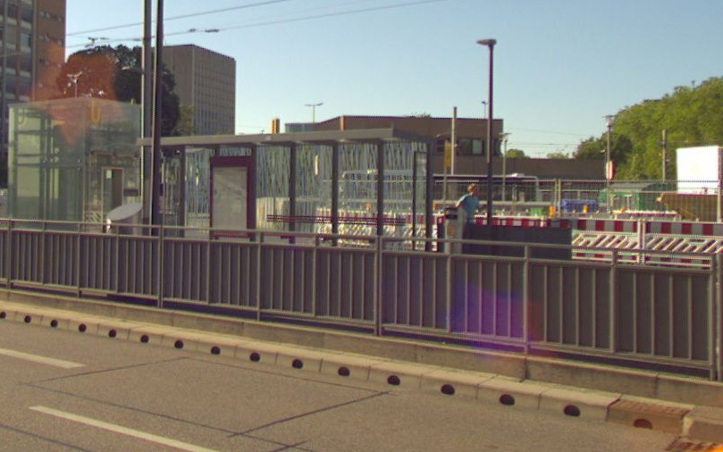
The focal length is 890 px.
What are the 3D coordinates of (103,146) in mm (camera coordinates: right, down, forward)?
(-7773, -2324, 26140)

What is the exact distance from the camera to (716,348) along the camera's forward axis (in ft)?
24.7

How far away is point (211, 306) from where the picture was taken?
9916 millimetres

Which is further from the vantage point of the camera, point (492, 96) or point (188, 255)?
point (492, 96)

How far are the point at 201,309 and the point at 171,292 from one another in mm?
544

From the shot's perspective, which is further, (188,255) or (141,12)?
(141,12)

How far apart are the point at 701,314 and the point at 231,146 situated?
14.5 m

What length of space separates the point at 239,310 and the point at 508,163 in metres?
65.4

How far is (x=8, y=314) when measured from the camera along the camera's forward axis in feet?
36.2

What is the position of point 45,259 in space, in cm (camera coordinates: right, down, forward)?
(-415, 45, 1128)

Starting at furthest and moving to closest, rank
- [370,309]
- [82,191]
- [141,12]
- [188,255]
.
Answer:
[82,191] > [141,12] > [188,255] > [370,309]

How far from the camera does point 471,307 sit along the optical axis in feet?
27.7

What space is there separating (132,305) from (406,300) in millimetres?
3787

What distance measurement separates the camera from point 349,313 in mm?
9032

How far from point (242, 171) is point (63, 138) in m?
7.57

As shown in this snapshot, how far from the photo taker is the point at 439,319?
8.60m

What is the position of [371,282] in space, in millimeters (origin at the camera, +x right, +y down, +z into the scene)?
(65, 535, 8976)

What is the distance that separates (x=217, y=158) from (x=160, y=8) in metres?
13.0

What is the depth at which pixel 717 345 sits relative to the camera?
24.8ft

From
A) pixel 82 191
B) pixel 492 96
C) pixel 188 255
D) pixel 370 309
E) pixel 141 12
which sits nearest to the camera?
pixel 370 309

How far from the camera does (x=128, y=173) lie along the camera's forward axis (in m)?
28.3

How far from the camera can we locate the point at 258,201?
74.8 feet

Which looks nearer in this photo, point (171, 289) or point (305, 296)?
point (305, 296)
